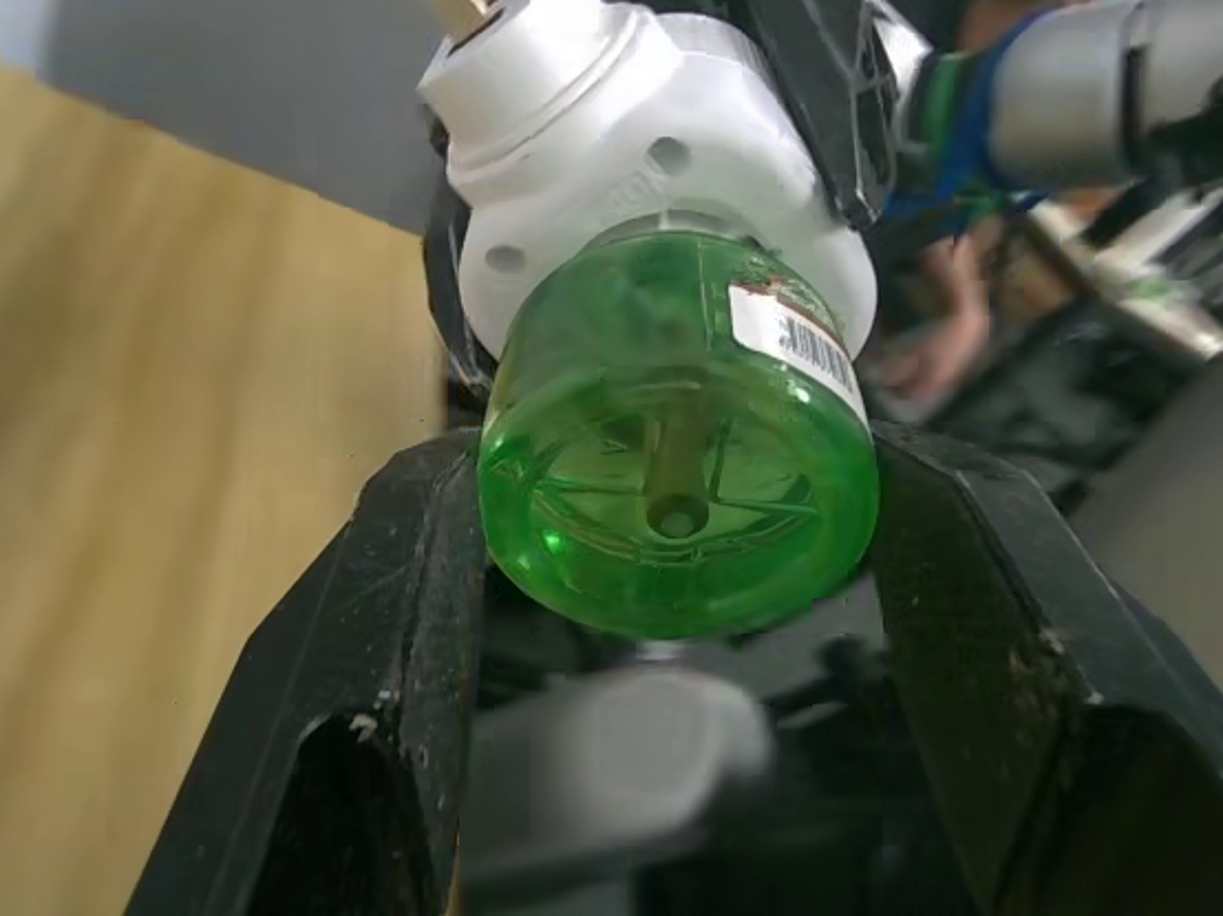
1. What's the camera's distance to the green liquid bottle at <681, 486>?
0.091m
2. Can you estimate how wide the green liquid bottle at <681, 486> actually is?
0.039m
